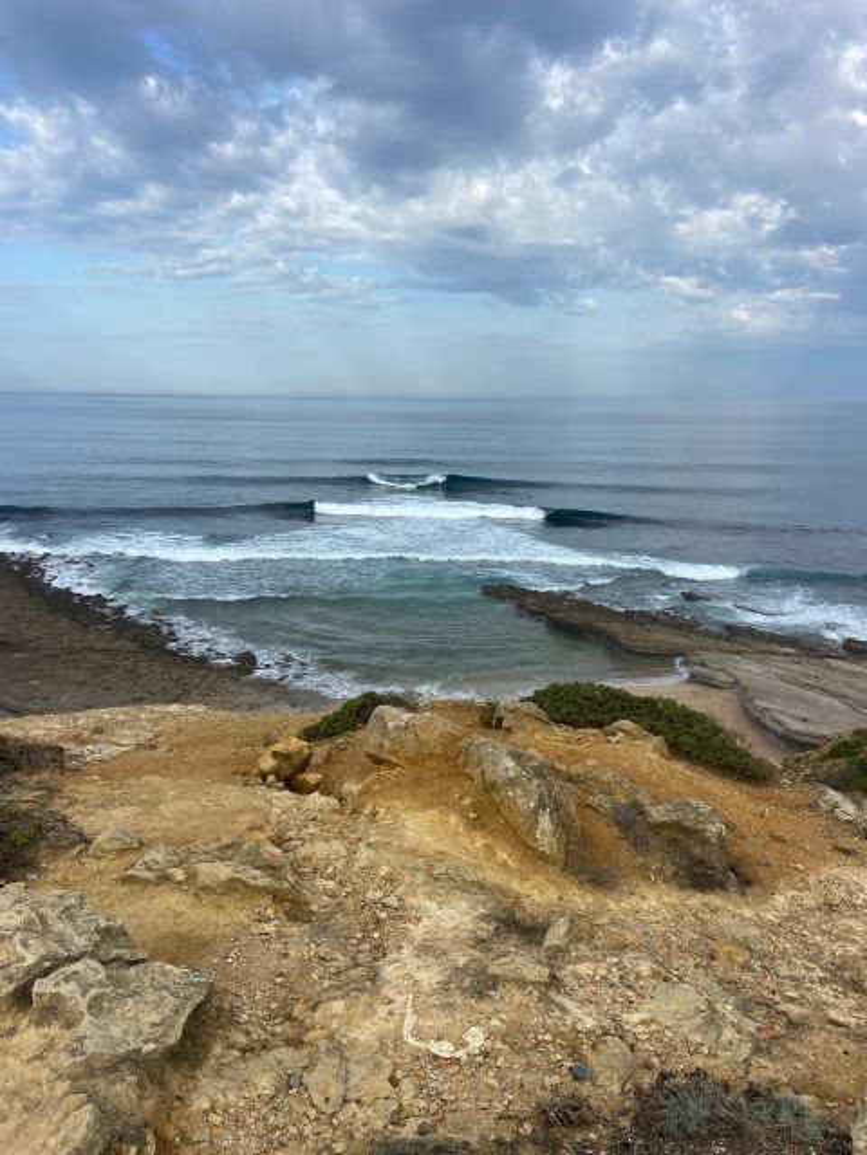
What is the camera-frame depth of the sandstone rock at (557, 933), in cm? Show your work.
Edges: (559, 916), (551, 951)
Actual size parallel to the image plane ≈ 30.6 cm
Size in pixels = √((559 − 551)² + (951 − 916)²) = 36 px
Focal length ≈ 790 px
Depth = focal length × actual size ÷ size in pixels = 790 × 30.6 ÷ 36 = 671.5 cm
